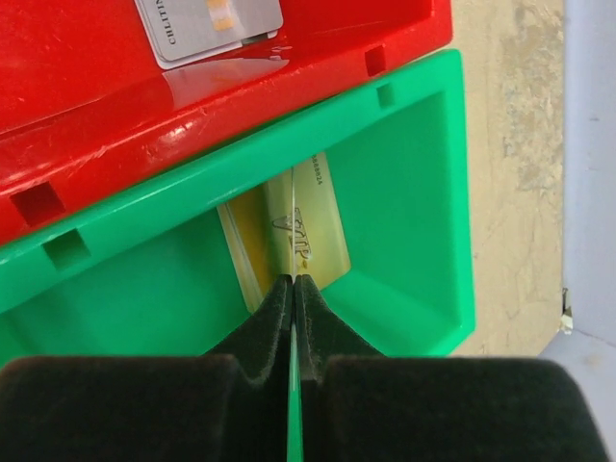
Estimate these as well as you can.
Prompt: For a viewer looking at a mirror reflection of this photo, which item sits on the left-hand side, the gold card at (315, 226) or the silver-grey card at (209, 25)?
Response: the gold card

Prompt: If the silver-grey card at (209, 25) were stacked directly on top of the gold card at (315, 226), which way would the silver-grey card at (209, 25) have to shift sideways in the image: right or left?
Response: right

